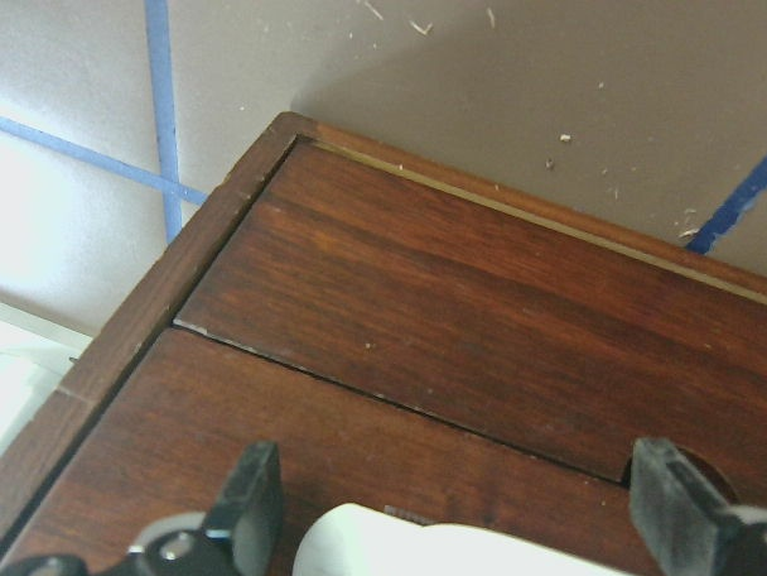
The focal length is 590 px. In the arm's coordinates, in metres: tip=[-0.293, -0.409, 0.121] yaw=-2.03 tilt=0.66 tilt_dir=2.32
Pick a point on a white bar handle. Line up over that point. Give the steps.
White bar handle: pixel (467, 570)
Where the gripper would land: (524, 178)
Gap right in the image ≈ 0.009 m (as if seen from straight overhead; perspective puts the point's pixel left of the landing spot)
Gap up in the image ≈ -0.012 m
Image right, in the arm's axes = (cos(yaw), sin(yaw)) = (cos(-2.03), sin(-2.03)) = (-0.443, -0.896)
Image up, in the arm's axes = (-sin(yaw), cos(yaw)) = (0.896, -0.443)
Move = gap right × image right + gap up × image up = 0.009 × (-0.443, -0.896) + (-0.012) × (0.896, -0.443) = (-0.015, -0.003) m
Target = tip + move = (-0.293, -0.409) + (-0.015, -0.003) = (-0.308, -0.412) m
Length of the move = √((-0.015)² + (-0.003)²) = 0.015 m
Lined up already (within 0.02 m)? 0.015 < 0.02, so yes
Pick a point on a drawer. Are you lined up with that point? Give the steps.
Drawer: pixel (227, 417)
Where the gripper would land: (524, 178)
Gap right in the image ≈ -0.059 m
Gap up in the image ≈ 0.007 m (as if seen from straight overhead; perspective puts the point's pixel below the landing spot)
Image right, in the arm's axes = (cos(yaw), sin(yaw)) = (cos(-2.03), sin(-2.03)) = (-0.443, -0.896)
Image up, in the arm's axes = (-sin(yaw), cos(yaw)) = (0.896, -0.443)
Move = gap right × image right + gap up × image up = -0.059 × (-0.443, -0.896) + 0.007 × (0.896, -0.443) = (0.032, 0.050) m
Target = tip + move = (-0.293, -0.409) + (0.032, 0.050) = (-0.261, -0.359) m
Length of the move = √(0.032² + 0.050²) = 0.059 m
Lined up (within 0.02 m)? 0.059 ≥ 0.02, so no
